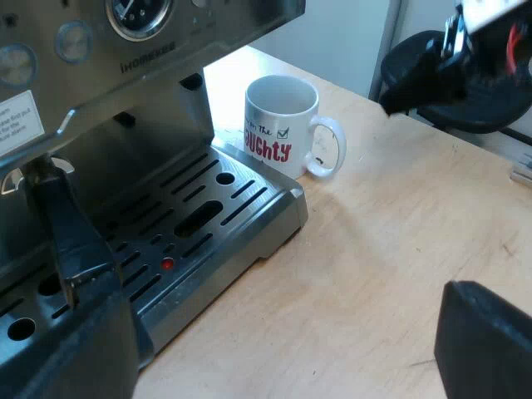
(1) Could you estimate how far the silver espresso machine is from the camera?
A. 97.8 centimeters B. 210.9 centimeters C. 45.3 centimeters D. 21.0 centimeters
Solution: C. 45.3 centimeters
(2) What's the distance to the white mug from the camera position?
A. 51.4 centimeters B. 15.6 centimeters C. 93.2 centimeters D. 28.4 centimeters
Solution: A. 51.4 centimeters
